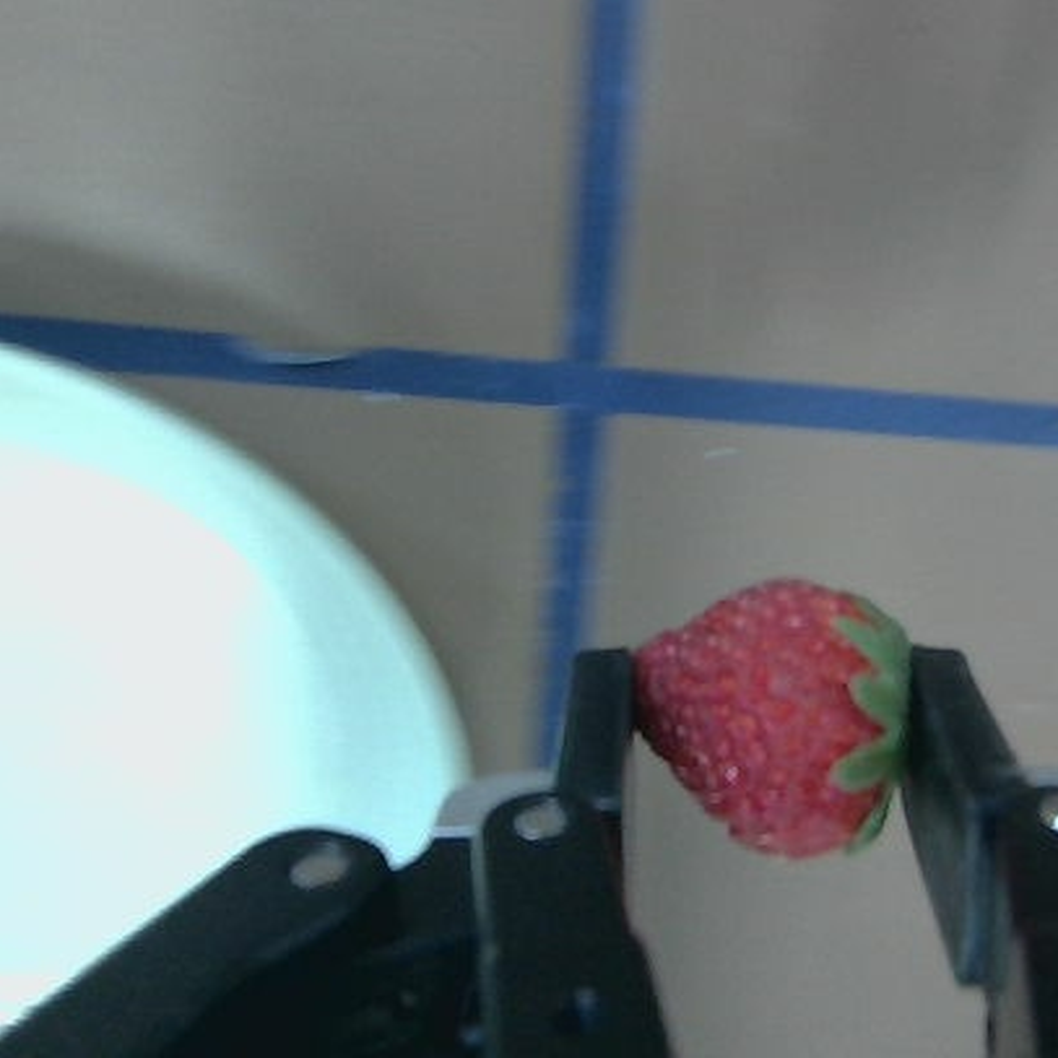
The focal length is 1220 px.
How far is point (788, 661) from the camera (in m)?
0.138
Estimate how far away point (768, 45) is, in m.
0.213
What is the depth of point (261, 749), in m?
0.254
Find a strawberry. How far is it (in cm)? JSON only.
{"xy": [770, 700], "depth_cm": 13.6}
